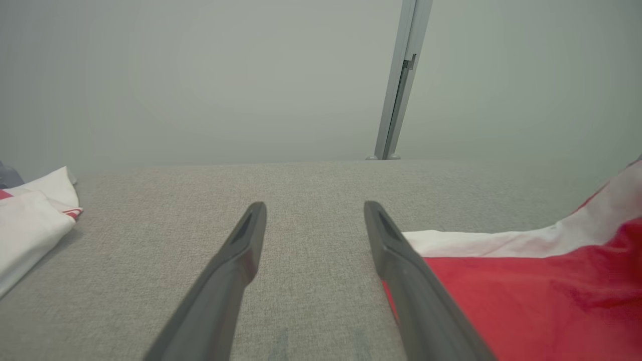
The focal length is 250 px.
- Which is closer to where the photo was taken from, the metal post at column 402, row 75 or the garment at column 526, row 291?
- the garment
